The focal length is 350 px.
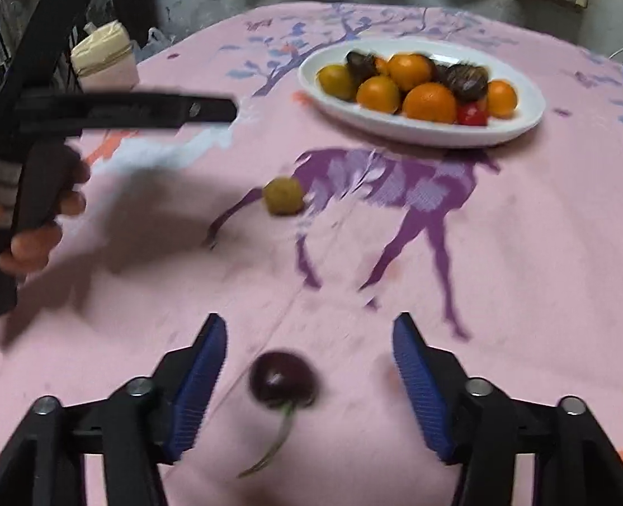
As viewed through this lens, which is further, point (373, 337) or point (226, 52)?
point (226, 52)

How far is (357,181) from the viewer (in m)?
0.241

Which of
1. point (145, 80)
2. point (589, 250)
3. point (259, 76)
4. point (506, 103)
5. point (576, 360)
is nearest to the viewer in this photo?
point (576, 360)

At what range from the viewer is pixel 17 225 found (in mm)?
140

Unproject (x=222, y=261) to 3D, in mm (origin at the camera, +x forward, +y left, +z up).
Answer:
(205, 54, -5)

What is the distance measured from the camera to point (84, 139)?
352mm

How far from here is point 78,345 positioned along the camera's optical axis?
0.553 feet

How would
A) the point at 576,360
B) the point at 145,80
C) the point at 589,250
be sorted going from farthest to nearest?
1. the point at 145,80
2. the point at 589,250
3. the point at 576,360

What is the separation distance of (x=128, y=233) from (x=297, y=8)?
686mm

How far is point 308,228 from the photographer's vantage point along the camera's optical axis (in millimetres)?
218

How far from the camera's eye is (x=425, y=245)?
0.199m

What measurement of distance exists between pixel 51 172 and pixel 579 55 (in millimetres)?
804

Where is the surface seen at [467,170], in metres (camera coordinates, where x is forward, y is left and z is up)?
(0.238, -0.120, 0.061)

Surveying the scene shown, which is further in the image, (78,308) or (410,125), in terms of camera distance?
(410,125)

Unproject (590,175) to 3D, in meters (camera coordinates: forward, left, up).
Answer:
(0.221, -0.244, 0.063)

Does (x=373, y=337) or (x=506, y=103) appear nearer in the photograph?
(x=373, y=337)

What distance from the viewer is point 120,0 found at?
42.60 inches

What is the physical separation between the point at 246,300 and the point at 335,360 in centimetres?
5.9

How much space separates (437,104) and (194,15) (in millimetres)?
1266

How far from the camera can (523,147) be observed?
0.828 ft

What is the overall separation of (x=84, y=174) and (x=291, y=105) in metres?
0.217

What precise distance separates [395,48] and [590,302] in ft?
1.226

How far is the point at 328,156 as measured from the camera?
0.265 metres
